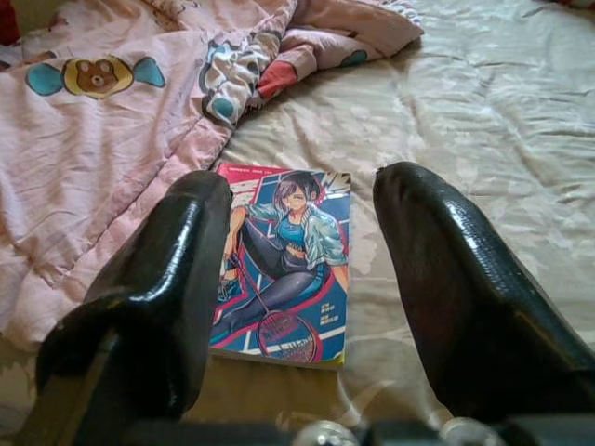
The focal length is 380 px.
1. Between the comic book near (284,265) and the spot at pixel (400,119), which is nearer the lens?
The nearer to the camera, of the spot at pixel (400,119) and the comic book near (284,265), is the comic book near (284,265).
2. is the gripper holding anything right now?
No, the black jaws are open with nothing gripped between them.
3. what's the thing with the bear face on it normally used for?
It's bedding, used to cover someone and keep them warm in bed.
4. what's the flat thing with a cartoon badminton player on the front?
a comic book
